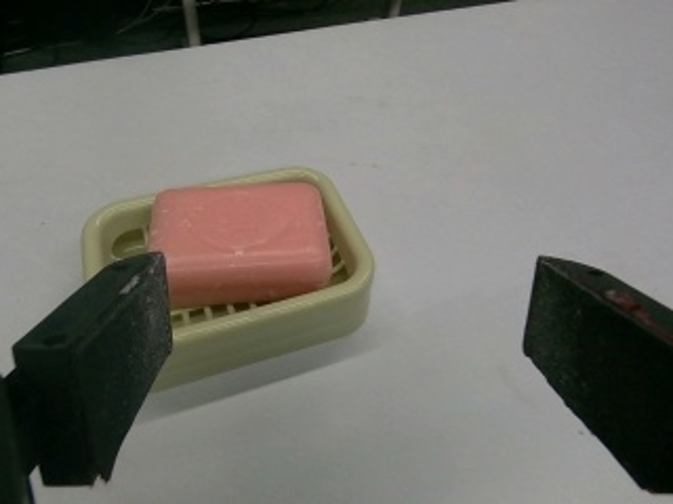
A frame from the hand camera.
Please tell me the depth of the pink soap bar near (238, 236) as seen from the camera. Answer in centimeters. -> Around 19.1 cm.
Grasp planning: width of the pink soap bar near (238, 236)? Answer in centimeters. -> Maybe 6.9 cm.
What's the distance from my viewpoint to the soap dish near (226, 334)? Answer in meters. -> Maybe 0.182 m.
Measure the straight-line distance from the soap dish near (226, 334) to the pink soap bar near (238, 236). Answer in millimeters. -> Close to 41 mm.
